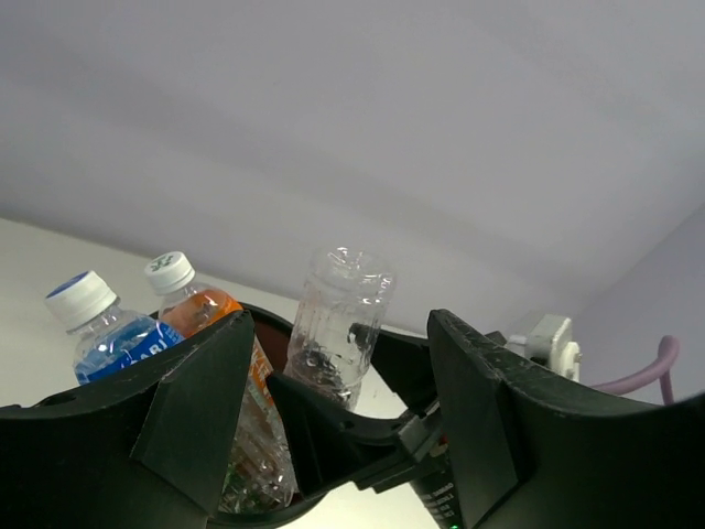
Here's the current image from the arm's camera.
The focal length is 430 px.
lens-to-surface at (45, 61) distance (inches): 20.6
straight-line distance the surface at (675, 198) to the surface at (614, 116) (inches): 10.8
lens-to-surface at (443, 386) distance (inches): 4.9
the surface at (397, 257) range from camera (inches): 32.4
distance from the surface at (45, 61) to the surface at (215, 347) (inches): 23.7
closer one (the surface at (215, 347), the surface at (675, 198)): surface at (215, 347)
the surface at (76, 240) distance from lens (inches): 26.5
